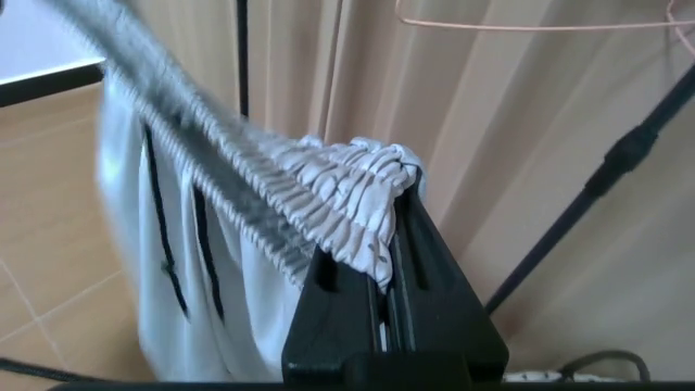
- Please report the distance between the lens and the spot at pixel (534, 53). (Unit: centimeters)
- The estimated depth of the spot at pixel (534, 53) from the camera is 57.6 centimeters.
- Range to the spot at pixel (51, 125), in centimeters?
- The range from the camera to the spot at pixel (51, 125) is 143.4 centimeters.
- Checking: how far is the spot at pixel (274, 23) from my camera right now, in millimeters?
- Measured from the camera, the spot at pixel (274, 23) is 787 millimeters away.
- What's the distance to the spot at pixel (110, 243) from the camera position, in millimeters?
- The range from the camera to the spot at pixel (110, 243) is 1102 millimeters.
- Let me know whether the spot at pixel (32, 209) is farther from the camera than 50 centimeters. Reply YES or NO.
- YES
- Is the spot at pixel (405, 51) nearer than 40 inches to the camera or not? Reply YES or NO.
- YES
